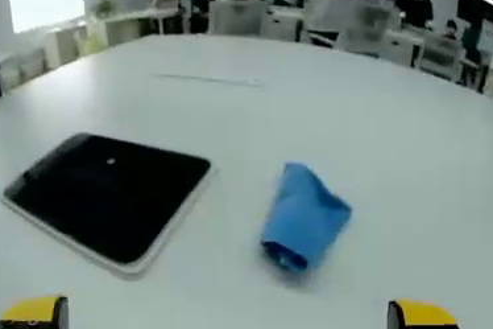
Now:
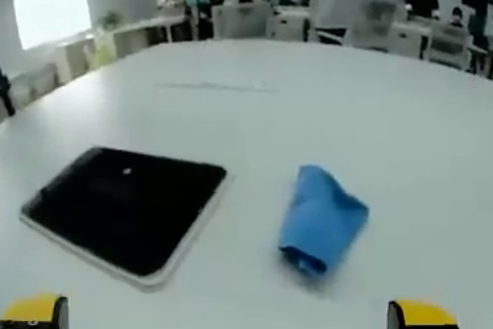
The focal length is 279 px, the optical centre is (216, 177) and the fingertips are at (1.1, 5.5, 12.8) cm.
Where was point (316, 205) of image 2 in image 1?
[300, 201]
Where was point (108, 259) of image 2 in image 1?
[90, 246]
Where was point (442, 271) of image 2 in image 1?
[426, 274]
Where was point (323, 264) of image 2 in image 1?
[304, 261]
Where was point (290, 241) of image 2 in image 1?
[273, 236]
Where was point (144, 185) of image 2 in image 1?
[128, 175]
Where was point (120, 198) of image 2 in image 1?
[104, 185]
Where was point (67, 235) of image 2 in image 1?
[49, 220]
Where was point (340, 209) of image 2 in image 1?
[324, 207]
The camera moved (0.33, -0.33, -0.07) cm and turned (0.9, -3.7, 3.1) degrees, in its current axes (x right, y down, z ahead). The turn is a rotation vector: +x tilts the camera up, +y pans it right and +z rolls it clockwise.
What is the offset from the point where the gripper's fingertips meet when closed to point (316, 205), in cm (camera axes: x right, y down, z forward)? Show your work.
Match in image 1: (300, 201)
Lens distortion: small
Corrected for the turn = (300, 201) rotated by (-0.9, 3.7, -3.1) degrees = (322, 201)
Parallax in x = 322 - 316 = 6 px, too small to triangulate
Depth: about 22.3 cm
Right of the camera: about 8.4 cm
Down from the camera: about 2.3 cm
From the fingertips = (right, down, depth) - fingertips = (8.4, 2.3, 22.3) - (1.1, 5.5, 12.8) = (7.3, -3.2, 9.5) cm
Between the fingers? no
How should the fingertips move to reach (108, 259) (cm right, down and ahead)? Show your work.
Match in image 1: (90, 246)
Lens distortion: too large to triangulate
Depth: about 22.4 cm
Right of the camera: about -9.5 cm
Down from the camera: about 7.2 cm
From the fingertips = (right, down, depth) - fingertips = (-9.5, 7.2, 22.4) - (1.1, 5.5, 12.8) = (-10.6, 1.7, 9.6) cm
Between the fingers? no
